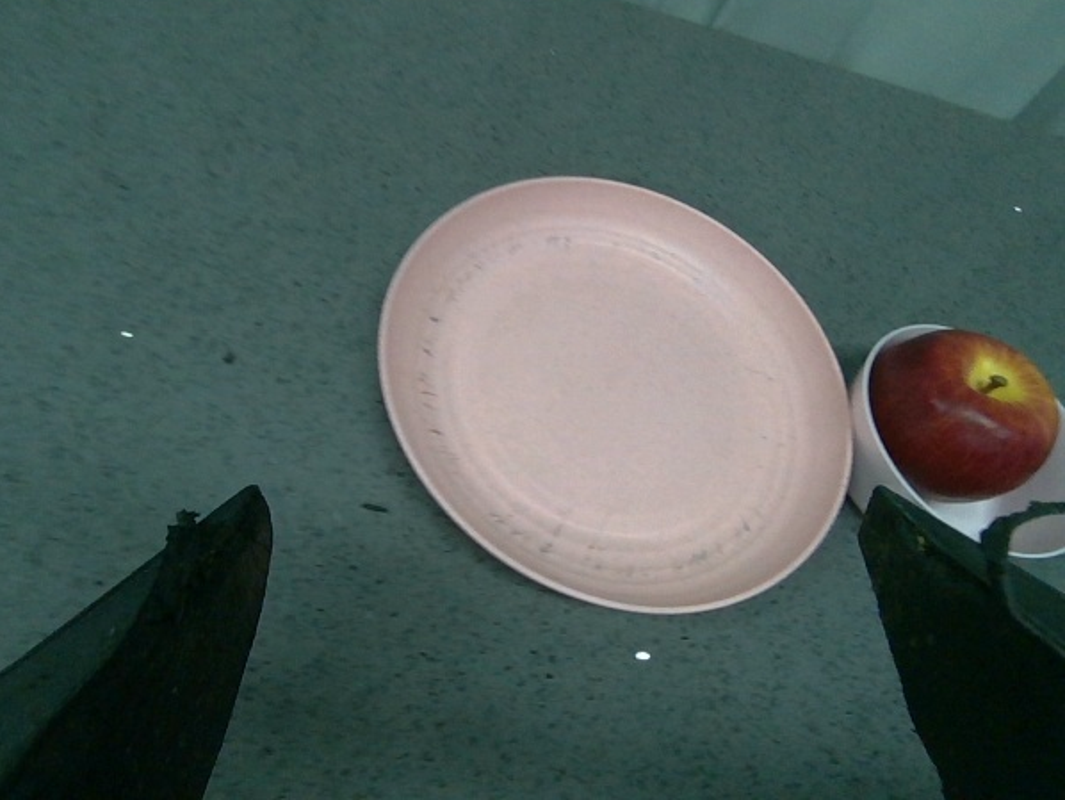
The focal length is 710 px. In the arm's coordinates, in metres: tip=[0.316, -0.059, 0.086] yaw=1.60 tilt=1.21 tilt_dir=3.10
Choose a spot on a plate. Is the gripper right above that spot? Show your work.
Plate: pixel (611, 392)
Spot straight below the gripper: (400, 771)
Gap right in the image ~ 0.083 m
Gap up in the image ~ 0.164 m
Image right, in the arm's axes = (cos(yaw), sin(yaw)) = (cos(1.60), sin(1.60)) = (-0.029, 1.000)
Image up, in the arm's axes = (-sin(yaw), cos(yaw)) = (-1.000, -0.029)
Move = gap right * image right + gap up * image up = 0.083 * (-0.029, 1.000) + 0.164 * (-1.000, -0.029) = (-0.166, 0.078) m
Target = tip + move = (0.316, -0.059) + (-0.166, 0.078) = (0.150, 0.019) m
Length of the move = sqrt((-0.166)**2 + 0.078**2) = 0.183 m
Lined up (within 0.02 m)? 0.183 >= 0.02, so no
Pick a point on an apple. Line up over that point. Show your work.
Apple: pixel (962, 412)
Spot straight below the gripper: (400, 771)
Gap right in the image ~ 0.220 m
Gap up in the image ~ 0.135 m
Image right, in the arm's axes = (cos(yaw), sin(yaw)) = (cos(1.60), sin(1.60)) = (-0.029, 1.000)
Image up, in the arm's axes = (-sin(yaw), cos(yaw)) = (-1.000, -0.029)
Move = gap right * image right + gap up * image up = 0.220 * (-0.029, 1.000) + 0.135 * (-1.000, -0.029) = (-0.141, 0.216) m
Target = tip + move = (0.316, -0.059) + (-0.141, 0.216) = (0.175, 0.157) m
Length of the move = sqrt((-0.141)**2 + 0.216**2) = 0.258 m
Lined up before the move (within 0.02 m)? 0.258 >= 0.02, so no
